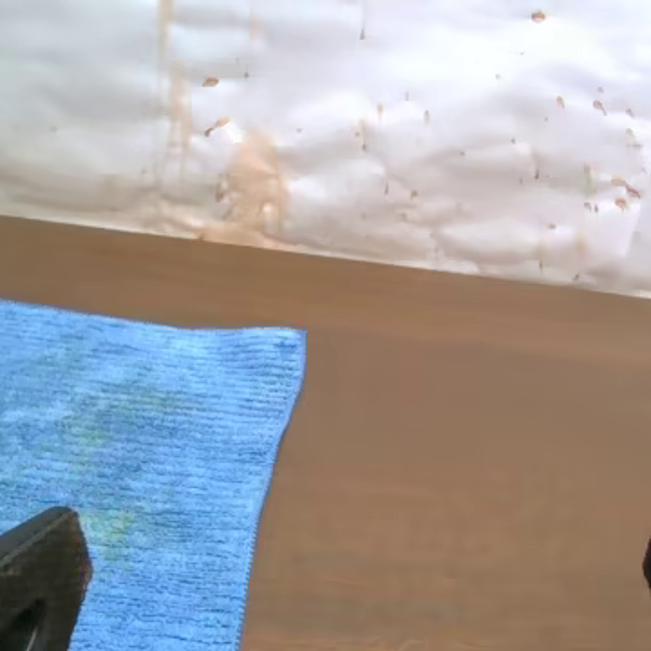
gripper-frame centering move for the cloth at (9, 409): Left by 22.7 cm, then down by 13.2 cm.
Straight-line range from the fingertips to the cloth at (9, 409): 34.0 cm.
